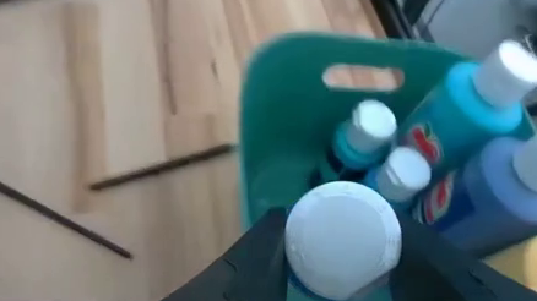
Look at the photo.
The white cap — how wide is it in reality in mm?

27mm

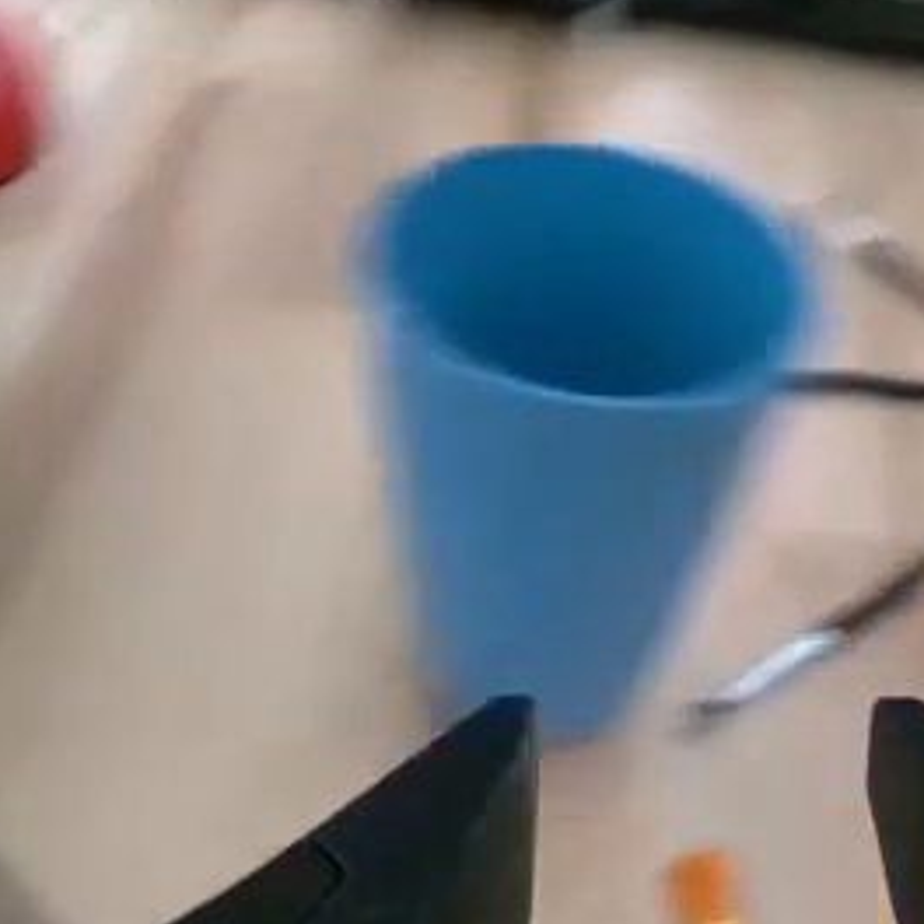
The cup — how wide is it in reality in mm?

67mm

